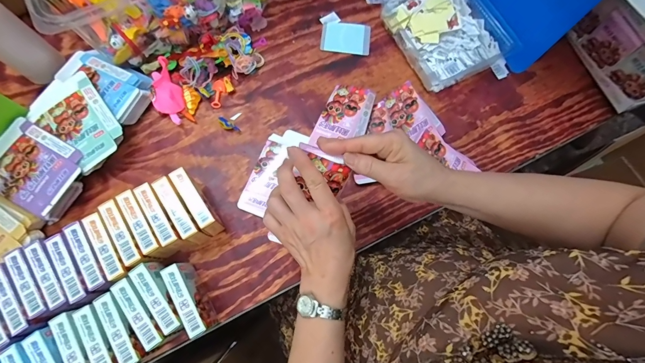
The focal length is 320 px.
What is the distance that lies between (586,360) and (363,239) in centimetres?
31.8

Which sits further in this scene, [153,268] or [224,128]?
[224,128]

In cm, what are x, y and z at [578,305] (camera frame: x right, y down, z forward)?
(16.5, 8.0, 20.7)

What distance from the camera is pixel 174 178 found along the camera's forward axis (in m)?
0.44

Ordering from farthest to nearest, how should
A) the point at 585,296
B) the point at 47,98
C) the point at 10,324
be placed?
the point at 47,98, the point at 10,324, the point at 585,296

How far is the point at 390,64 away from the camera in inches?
22.62

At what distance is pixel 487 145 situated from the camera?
1.744 ft

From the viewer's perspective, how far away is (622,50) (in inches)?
19.75

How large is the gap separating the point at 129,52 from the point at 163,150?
6.64 inches

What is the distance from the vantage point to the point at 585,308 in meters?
0.20

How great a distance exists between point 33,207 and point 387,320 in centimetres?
51.5

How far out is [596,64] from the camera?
0.55 meters

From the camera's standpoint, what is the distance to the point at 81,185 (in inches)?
19.38

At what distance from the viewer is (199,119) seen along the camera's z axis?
1.766 feet

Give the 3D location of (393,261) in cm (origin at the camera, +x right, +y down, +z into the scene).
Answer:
(9.9, 11.1, 44.3)

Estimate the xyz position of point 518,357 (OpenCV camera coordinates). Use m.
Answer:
(0.121, 0.109, 0.198)

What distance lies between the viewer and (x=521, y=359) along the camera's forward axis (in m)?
0.20

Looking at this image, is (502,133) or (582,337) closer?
(582,337)

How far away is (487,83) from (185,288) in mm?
579

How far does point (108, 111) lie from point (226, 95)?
179mm

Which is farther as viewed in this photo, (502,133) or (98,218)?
(502,133)

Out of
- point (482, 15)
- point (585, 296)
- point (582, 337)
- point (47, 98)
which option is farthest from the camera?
point (482, 15)

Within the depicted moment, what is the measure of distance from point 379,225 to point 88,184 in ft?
1.49
